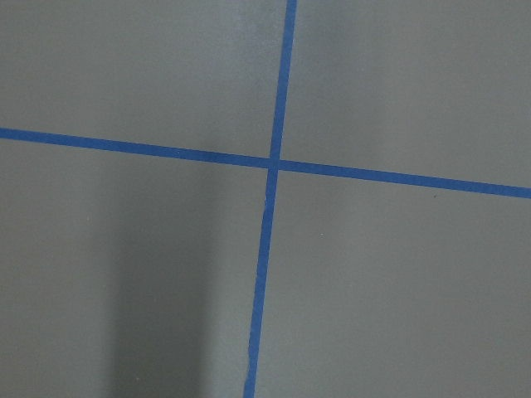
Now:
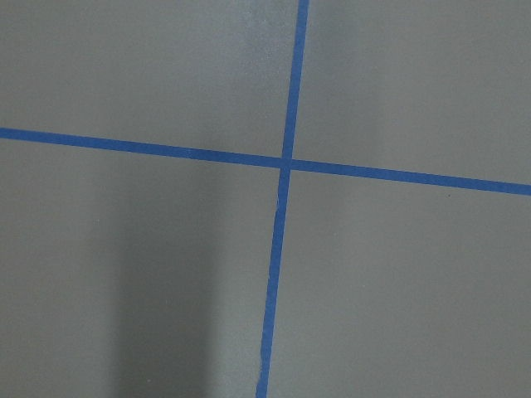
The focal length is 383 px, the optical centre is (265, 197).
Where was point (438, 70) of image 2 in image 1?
[424, 72]
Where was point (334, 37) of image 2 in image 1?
[322, 40]
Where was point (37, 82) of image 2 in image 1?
[28, 83]
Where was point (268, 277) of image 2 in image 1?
[256, 276]
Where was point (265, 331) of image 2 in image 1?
[252, 330]
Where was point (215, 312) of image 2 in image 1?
[203, 311]
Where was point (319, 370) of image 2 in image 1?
[306, 368]
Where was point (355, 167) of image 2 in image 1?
[342, 167]
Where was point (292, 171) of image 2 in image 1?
[280, 171]
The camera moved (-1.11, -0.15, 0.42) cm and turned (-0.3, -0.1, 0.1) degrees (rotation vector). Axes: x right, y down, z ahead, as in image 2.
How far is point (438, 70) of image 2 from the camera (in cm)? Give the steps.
In image 1: (424, 72)
Lens distortion: small
Without the rotation = (424, 72) rotated by (0.3, 0.1, -0.1) degrees = (425, 69)
Disparity in x = 425 − 438 = -13 px
Pixels from centre = 425 − 265 = 160 px
Depth = (focal length × move right − pixels from centre × move ahead) ÷ disparity = (383 × (-1.11) − 160 × 0.42) ÷ (-13) = (-425.13 − 67.2) ÷ (-13) = -492.33 ÷ (-13) = 37.9 cm
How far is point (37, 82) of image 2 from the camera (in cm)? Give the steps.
In image 1: (28, 83)
Lens distortion: small
Without the rotation = (28, 83) rotated by (0.3, 0.1, -0.1) degrees = (28, 81)
Disparity in x = 28 − 37 = -9 px, too small to triangulate
Estimated depth ≈ 37.1 cm
